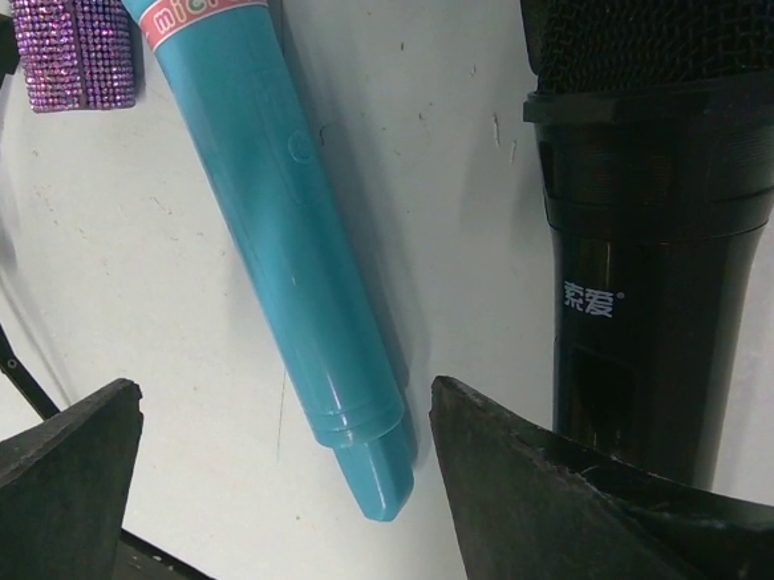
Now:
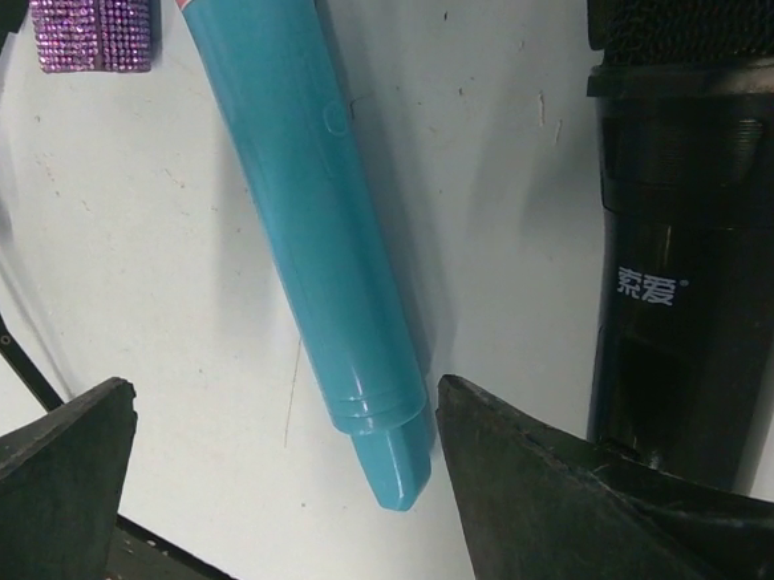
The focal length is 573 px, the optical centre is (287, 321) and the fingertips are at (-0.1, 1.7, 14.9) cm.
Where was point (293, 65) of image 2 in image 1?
[256, 100]
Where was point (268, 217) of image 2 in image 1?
[242, 241]
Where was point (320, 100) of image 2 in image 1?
[285, 130]
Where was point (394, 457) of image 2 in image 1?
[375, 469]
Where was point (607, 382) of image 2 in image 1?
[563, 391]
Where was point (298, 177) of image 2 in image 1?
[265, 203]
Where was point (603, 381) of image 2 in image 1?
[561, 389]
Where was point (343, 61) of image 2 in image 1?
[311, 91]
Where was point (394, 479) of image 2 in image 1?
[376, 491]
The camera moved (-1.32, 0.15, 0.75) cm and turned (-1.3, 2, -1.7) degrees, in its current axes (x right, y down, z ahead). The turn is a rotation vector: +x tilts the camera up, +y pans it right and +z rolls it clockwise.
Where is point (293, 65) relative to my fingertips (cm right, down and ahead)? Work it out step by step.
In image 1: (256, 100)
Lens distortion: small
With the camera's turn undone = (256, 100) rotated by (1.3, -2, 1.7) degrees = (242, 83)
Disparity in x = 242 - 293 = -51 px
Pixels from centre = 242 - 287 = -45 px
Depth = (focal length * move right - pixels from centre * move ahead) / disparity = (573 * (-1.32) - (-45) * 0.75) / (-51) = (-756.36 - (-33.75)) / (-51) = -722.61 / (-51) = 14.2 cm
Right of the camera = (x - centre x) * depth / focal length = (293 - 287) * 14.2 / 573 = 0.1 cm
Down from the camera = (y - centre y) * depth / focal length = (65 - 321) * 14.2 / 573 = -6.3 cm
From the fingertips = (right, down, depth) - fingertips = (0.1, -6.3, 14.2) - (-0.1, 1.7, 14.9) = (0.2, -8.0, -0.7) cm
Is that point where the fingertips would close? no
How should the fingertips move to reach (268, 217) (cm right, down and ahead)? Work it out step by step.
In image 1: (242, 241)
Lens distortion: small
With the camera's turn undone = (242, 241) rotated by (1.3, -2, 1.7) degrees = (224, 226)
Disparity in x = 224 - 268 = -44 px
Pixels from centre = 224 - 287 = -63 px
Depth = (focal length * move right - pixels from centre * move ahead) / disparity = (573 * (-1.32) - (-63) * 0.75) / (-44) = (-756.36 - (-47.25)) / (-44) = -709.11 / (-44) = 16.1 cm
Right of the camera = (x - centre x) * depth / focal length = (268 - 287) * 16.1 / 573 = -0.5 cm
Down from the camera = (y - centre y) * depth / focal length = (217 - 321) * 16.1 / 573 = -2.9 cm
From the fingertips = (right, down, depth) - fingertips = (-0.5, -2.9, 16.1) - (-0.1, 1.7, 14.9) = (-0.4, -4.6, 1.2) cm
Is that point where the fingertips would close? no
